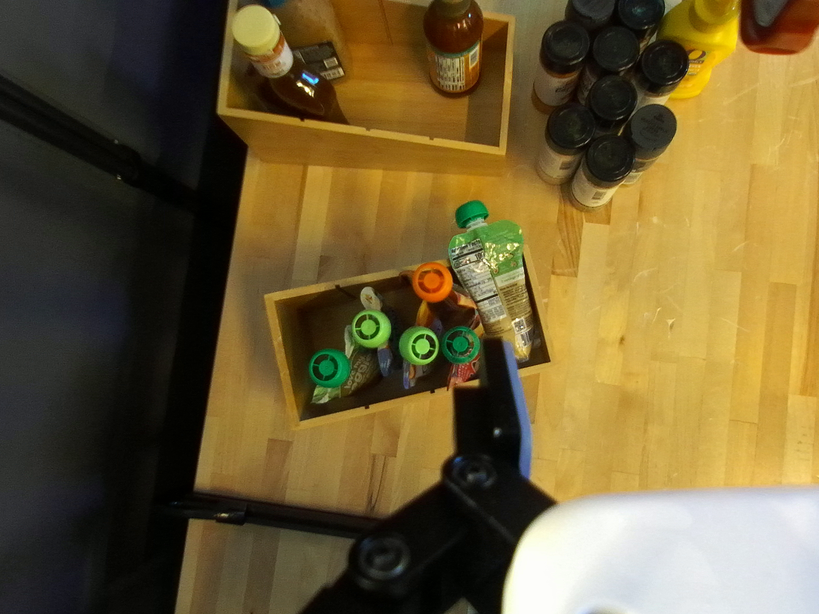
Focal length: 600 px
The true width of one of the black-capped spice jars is 0.044 m.
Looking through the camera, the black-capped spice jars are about 0.551 m away.
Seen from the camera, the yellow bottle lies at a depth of 0.554 m.
